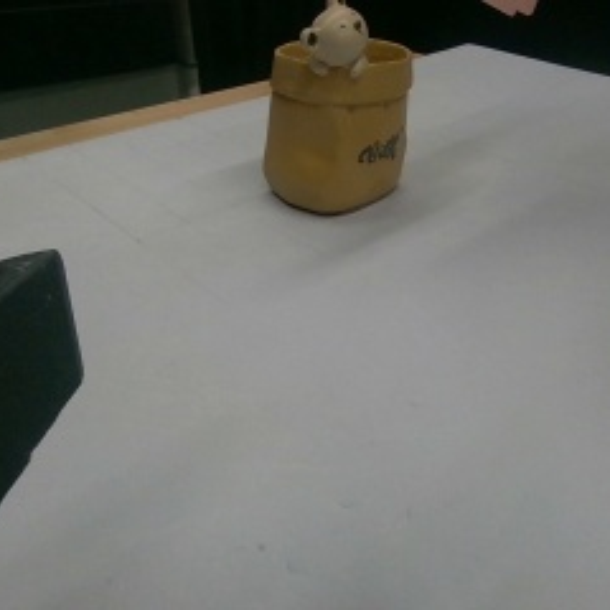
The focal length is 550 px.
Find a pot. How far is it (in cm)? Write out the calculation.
Location: (336, 123)
Edge pixels: (271, 101), (405, 115)
Size in the image = sqrt((405 - 271)**2 + (115 - 101)**2) = 135 px
True size ~ 7.2 cm
Depth = focal length * true size / size in the image = 550 * 7.2 / 135 = 29.3 cm
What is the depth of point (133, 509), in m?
0.159
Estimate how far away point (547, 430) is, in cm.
18.7
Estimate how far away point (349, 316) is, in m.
0.235
